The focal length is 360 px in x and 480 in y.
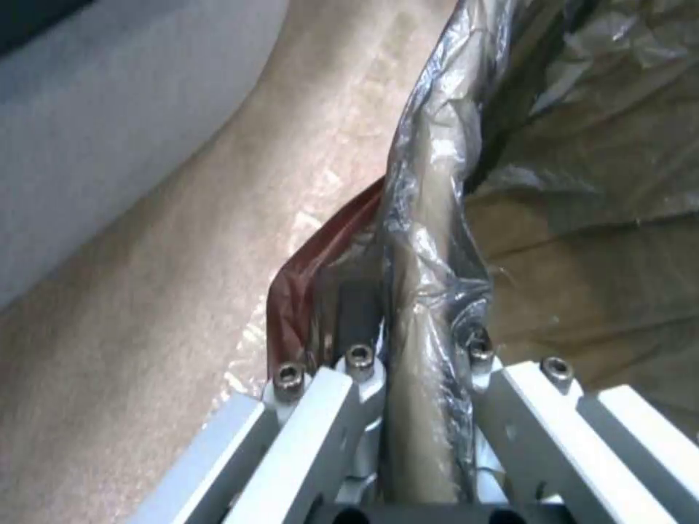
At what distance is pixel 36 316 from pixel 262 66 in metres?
0.336

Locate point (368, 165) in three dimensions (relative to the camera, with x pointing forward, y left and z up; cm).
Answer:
(55.4, -2.9, 11.6)

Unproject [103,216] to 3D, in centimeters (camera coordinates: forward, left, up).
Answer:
(33.7, 23.4, 3.5)

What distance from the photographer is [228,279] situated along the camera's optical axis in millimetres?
389

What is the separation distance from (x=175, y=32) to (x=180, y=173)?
148mm

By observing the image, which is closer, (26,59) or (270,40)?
(26,59)

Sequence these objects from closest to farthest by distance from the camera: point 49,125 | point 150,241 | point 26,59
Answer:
point 26,59, point 49,125, point 150,241

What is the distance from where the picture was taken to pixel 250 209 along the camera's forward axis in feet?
1.427

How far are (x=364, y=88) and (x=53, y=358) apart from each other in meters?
0.517

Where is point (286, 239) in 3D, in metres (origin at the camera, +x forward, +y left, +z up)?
(0.441, 0.077, 0.023)

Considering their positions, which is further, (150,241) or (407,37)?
(407,37)

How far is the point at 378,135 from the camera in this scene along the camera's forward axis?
59.4 cm

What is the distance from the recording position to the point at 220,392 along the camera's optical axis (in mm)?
343

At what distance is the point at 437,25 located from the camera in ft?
2.748

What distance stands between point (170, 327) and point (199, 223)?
97 mm

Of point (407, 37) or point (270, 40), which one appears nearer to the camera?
point (270, 40)

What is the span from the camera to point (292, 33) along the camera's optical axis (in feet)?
1.956

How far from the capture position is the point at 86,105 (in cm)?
24.6

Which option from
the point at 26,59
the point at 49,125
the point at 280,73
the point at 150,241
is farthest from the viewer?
the point at 280,73

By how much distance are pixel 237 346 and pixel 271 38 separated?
30.8cm

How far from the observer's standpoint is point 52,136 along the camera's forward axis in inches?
9.24

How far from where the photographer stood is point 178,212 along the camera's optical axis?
1.285 ft

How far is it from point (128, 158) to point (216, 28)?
12.3 cm
